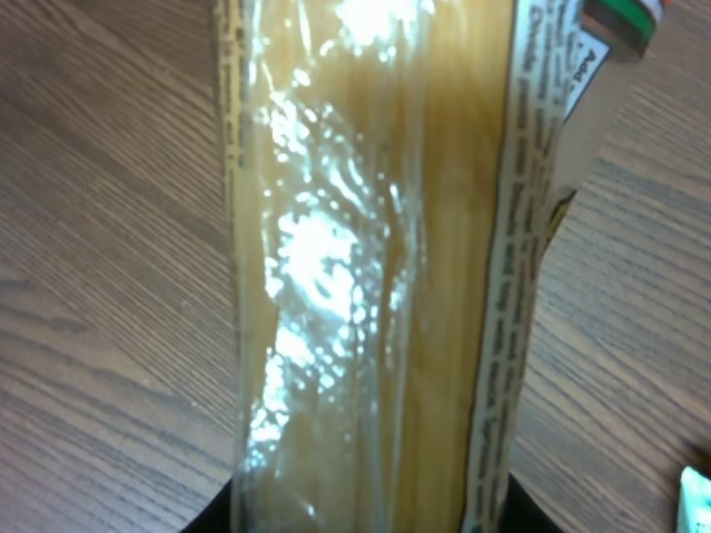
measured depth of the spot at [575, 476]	26.8 cm.
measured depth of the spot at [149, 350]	30.5 cm.
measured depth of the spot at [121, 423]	29.9 cm.
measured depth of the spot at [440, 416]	6.0 cm.
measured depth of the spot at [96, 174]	32.8 cm.
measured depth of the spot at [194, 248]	31.2 cm.
